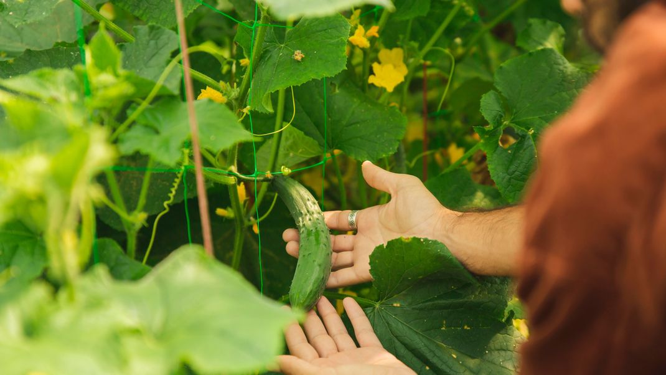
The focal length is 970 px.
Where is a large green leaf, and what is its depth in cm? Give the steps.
Position in the image: (525, 113)
Opposite edges: (497, 188), (552, 49)
Apparent size = √((552 - 497)² + (188 - 49)²) = 149 px
Physical size ≈ 18.8 cm
Distance = focal length · physical size / apparent size = 970 · 18.8 / 149 = 122.4 cm
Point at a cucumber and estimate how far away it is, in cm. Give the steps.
Position in the image: (307, 246)
Opposite edges: (295, 180), (313, 306)
Apparent size = √((313 - 295)² + (306 - 180)²) = 127 px
Physical size ≈ 14.7 cm
Distance = focal length · physical size / apparent size = 970 · 14.7 / 127 = 112.3 cm
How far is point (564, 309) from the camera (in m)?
0.795
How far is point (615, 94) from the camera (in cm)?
76.2
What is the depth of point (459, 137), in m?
1.563
